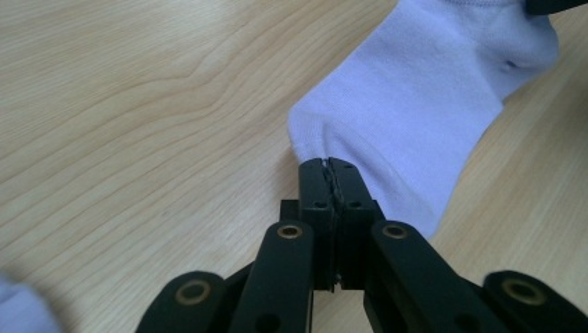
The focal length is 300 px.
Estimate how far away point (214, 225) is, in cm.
13.9
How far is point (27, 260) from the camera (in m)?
0.122
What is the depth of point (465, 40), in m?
0.160
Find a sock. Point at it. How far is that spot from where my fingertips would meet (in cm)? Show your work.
Where the fingertips would meet: at (319, 186), depth ≈ 11.4 cm
Sock: at (398, 113), depth ≈ 16.2 cm
Ahead = object depth - fingertip depth = 16.2 - 11.4 = 4.8 cm
Right of the fingertips ≈ 4.7 cm
Down from the fingertips ≈ -3.6 cm
Total distance = √(ahead² + right² + down²) = √(4.8² + 4.7² + (-3.6)²) = 7.6 cm
